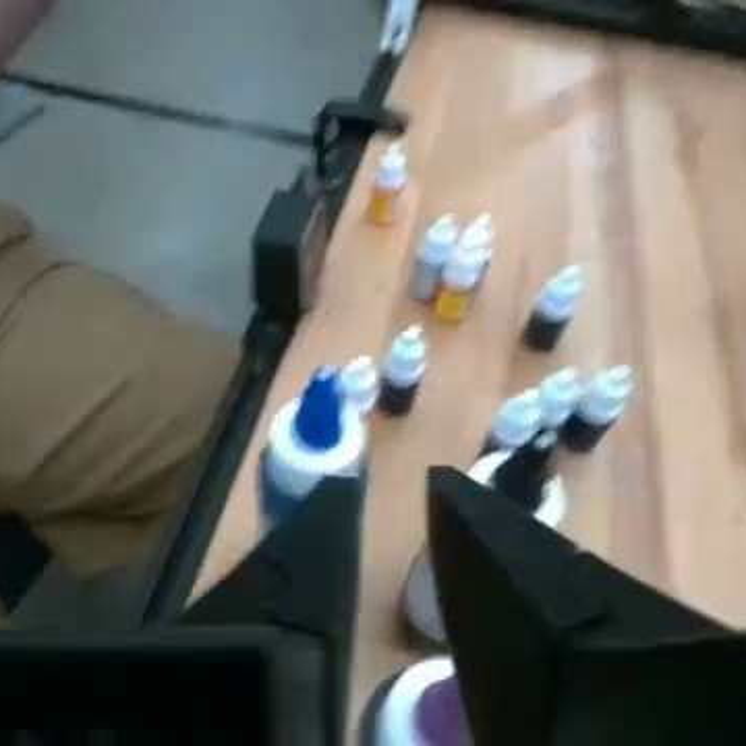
Q: Tell me which way, left or right, the TCP should go for the small dark food coloring bottle at column 608, row 392.
A: right
Q: Looking at the image, is the blue-tipped bottle at column 313, row 452 situated on the gripper's left or right?
A: left
